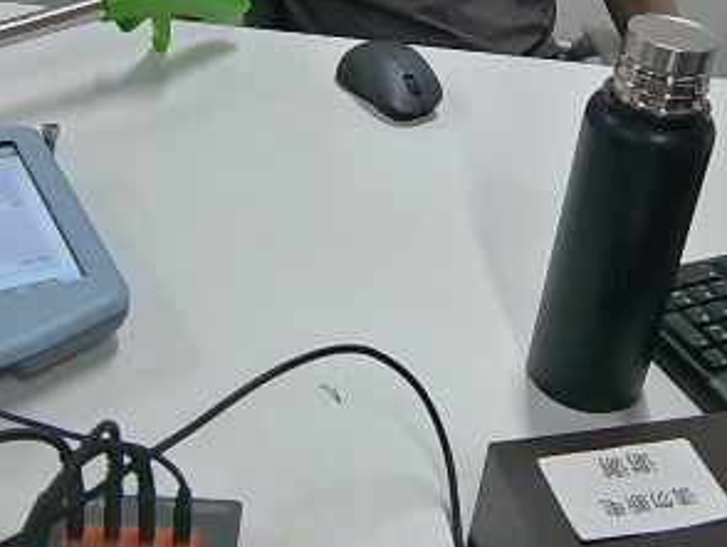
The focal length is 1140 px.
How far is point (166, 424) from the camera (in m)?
0.597
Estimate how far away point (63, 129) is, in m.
0.833
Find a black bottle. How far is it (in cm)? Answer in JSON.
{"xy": [646, 142], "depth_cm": 57.8}
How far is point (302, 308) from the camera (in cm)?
69.9
